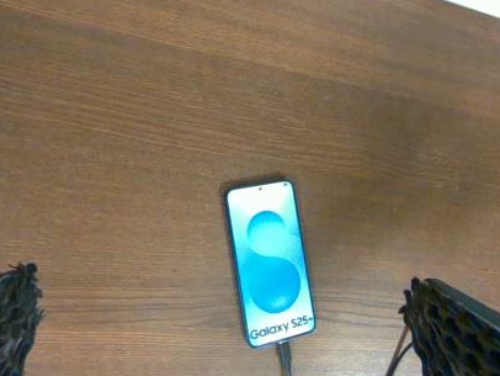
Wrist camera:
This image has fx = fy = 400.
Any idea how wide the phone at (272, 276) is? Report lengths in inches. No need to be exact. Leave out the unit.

3

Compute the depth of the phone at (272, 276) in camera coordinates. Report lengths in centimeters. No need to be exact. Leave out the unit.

40

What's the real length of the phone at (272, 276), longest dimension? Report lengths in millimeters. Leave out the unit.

158

